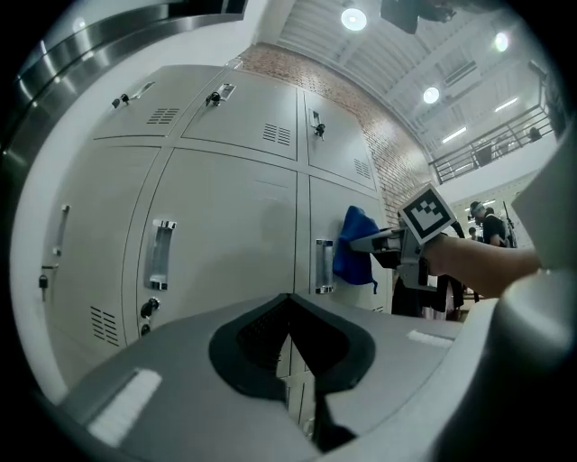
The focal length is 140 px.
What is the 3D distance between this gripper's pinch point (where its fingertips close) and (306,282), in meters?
0.138

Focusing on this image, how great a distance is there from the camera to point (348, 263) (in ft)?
0.842

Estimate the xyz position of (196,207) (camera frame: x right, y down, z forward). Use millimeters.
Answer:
(-155, -37, 200)

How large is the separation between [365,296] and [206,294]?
33.4cm

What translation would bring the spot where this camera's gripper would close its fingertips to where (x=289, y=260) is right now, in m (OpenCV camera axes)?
(-0.007, 0.000, 0.128)

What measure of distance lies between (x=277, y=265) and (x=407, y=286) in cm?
23.3

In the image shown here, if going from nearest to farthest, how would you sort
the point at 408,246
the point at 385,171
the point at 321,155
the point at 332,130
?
the point at 408,246, the point at 321,155, the point at 332,130, the point at 385,171

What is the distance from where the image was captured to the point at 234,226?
21.7 centimetres

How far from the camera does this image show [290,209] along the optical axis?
262 mm

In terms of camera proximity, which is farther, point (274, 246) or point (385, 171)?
point (385, 171)

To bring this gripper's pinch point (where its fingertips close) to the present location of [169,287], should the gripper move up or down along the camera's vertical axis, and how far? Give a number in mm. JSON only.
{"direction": "down", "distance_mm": 33}

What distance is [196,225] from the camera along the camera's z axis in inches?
7.67

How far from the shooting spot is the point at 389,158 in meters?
2.019

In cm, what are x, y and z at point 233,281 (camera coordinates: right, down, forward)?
(-8.6, 8.0, 19.7)

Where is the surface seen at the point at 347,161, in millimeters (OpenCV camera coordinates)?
(180, -211, 376)

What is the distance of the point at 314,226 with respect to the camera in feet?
0.896

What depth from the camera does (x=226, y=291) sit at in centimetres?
18.9

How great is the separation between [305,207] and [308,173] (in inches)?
3.52

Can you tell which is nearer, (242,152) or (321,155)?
(242,152)

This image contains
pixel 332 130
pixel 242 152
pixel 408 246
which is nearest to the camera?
pixel 408 246

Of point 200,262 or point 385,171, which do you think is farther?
point 385,171

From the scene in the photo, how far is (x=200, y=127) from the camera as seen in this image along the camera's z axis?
233 mm

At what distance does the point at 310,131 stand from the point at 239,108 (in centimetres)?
21.3

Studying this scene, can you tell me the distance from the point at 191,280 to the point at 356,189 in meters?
0.431

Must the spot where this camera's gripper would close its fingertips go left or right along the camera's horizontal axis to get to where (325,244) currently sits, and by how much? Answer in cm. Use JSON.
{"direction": "right", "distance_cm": 6.6}

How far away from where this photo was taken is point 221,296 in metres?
0.184

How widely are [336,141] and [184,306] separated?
563 mm
